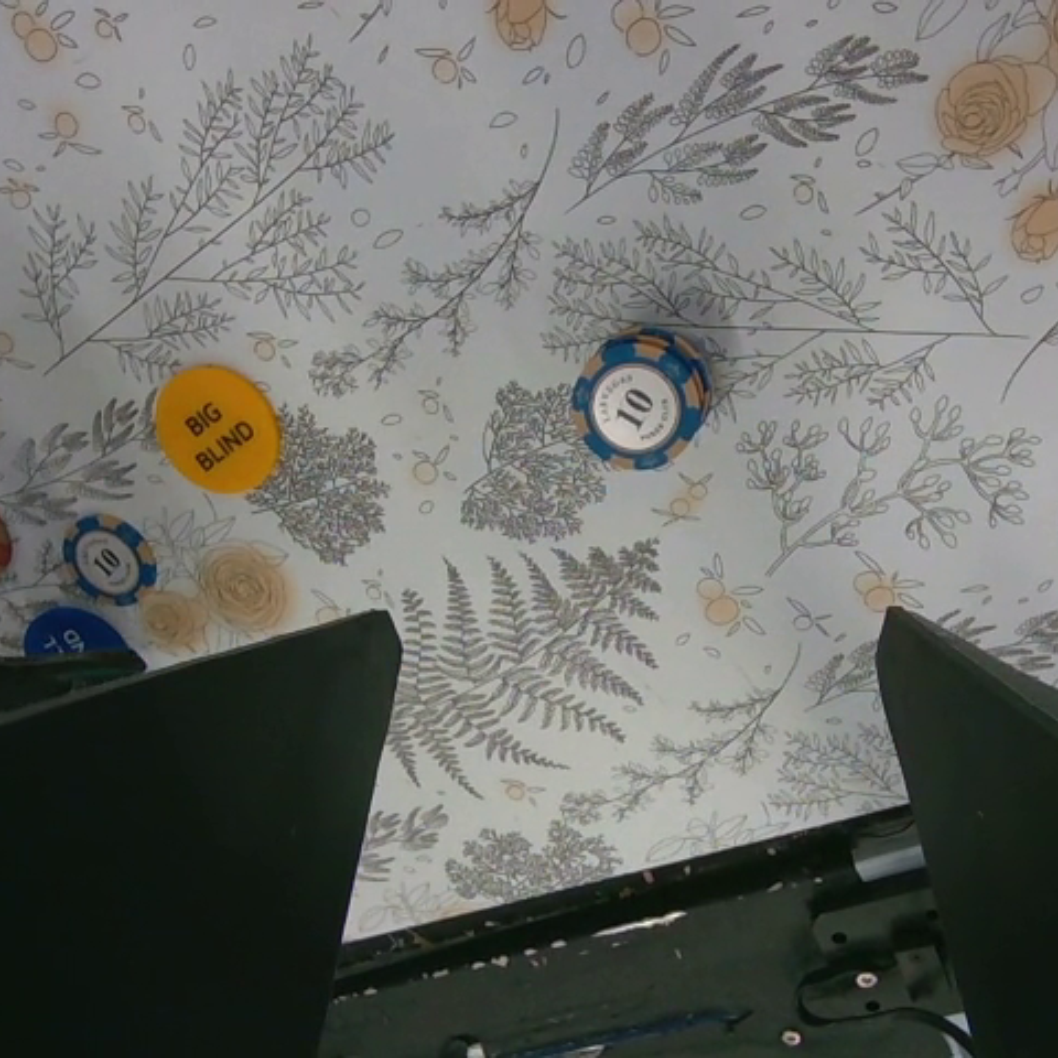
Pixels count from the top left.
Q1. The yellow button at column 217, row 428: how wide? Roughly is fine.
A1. Roughly 0.05 metres.

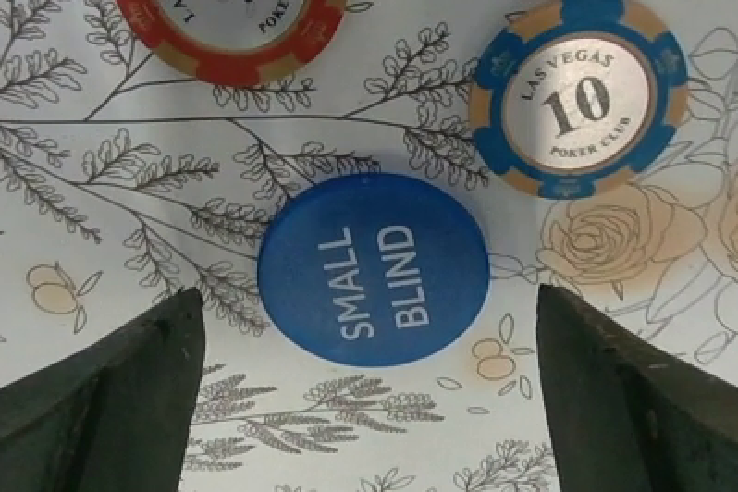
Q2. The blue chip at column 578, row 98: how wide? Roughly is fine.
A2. Roughly 0.04 metres.

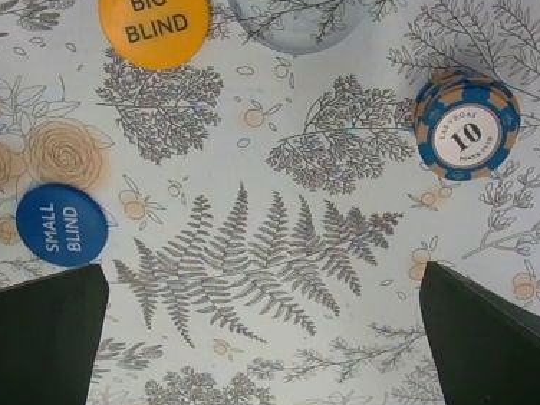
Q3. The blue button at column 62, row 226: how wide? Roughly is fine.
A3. Roughly 0.05 metres.

